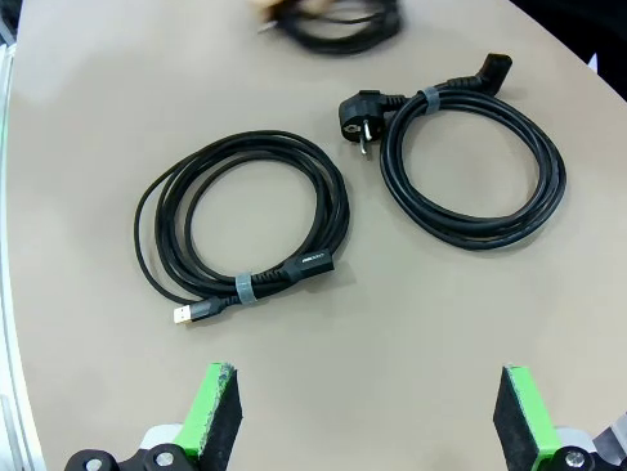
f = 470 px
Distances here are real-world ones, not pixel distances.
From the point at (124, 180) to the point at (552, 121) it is 15.4 in.
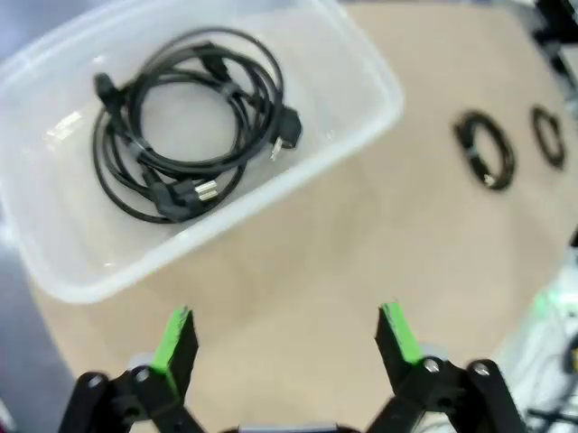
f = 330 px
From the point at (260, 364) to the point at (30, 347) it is 9.6 in.
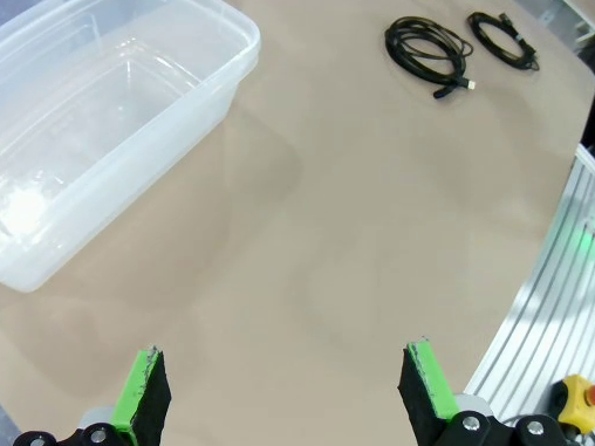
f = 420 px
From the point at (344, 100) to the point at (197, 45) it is 7.7 in.
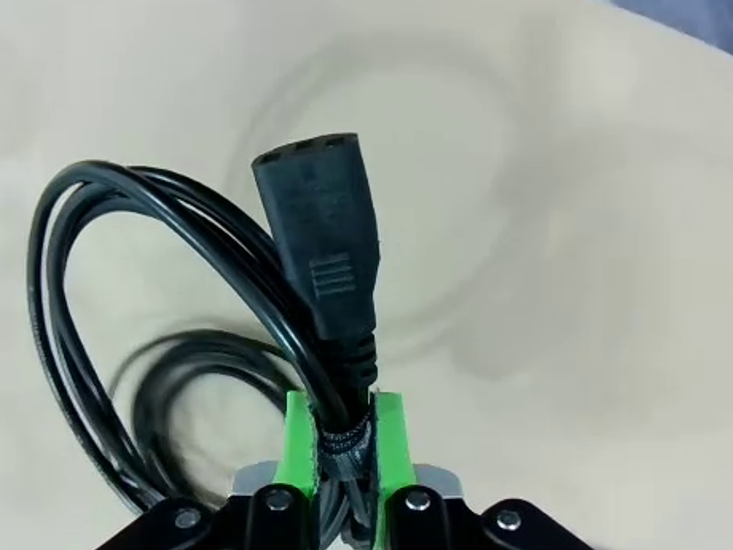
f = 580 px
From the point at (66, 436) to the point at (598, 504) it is 14.0 in.
